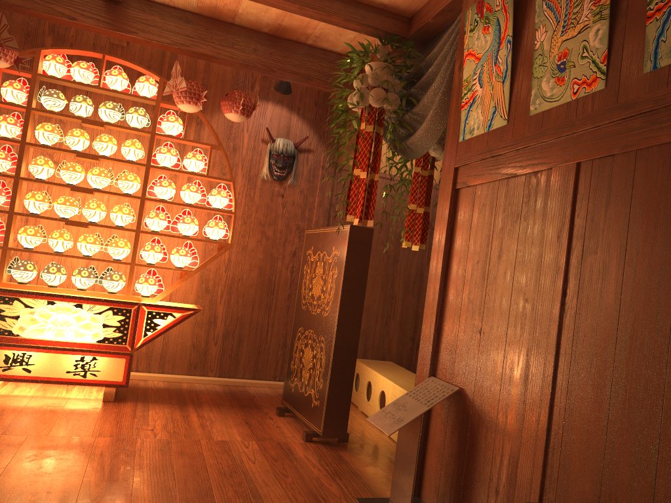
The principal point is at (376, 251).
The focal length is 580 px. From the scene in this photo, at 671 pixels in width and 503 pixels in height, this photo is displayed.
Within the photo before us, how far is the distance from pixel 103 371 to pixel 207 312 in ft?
3.47

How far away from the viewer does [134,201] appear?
4.40 metres

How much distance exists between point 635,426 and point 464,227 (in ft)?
3.90

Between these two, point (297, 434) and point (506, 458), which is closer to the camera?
point (506, 458)

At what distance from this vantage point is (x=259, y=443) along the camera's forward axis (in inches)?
123

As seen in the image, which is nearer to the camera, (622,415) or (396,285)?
(622,415)

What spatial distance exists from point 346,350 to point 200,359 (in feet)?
5.91

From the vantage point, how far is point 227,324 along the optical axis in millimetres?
4639

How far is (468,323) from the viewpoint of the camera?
238 centimetres

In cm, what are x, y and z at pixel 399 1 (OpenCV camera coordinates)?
(13, -141, 327)

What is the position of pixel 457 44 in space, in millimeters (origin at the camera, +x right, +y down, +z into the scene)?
(393, -994, 2784)

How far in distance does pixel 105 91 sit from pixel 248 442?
2.42 m

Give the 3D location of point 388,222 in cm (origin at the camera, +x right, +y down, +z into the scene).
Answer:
(11, -26, 514)

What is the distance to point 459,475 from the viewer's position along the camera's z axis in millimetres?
2279

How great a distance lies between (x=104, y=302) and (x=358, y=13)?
7.71 feet

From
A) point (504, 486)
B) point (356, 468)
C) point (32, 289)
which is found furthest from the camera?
point (32, 289)

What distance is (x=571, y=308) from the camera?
1.82m

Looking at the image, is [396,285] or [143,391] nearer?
[143,391]

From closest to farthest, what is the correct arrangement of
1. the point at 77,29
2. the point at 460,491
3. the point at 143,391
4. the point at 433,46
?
the point at 460,491, the point at 433,46, the point at 143,391, the point at 77,29

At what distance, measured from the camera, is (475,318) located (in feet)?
7.66

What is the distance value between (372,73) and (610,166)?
1951mm

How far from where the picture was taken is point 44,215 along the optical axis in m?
4.18

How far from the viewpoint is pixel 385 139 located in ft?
12.0
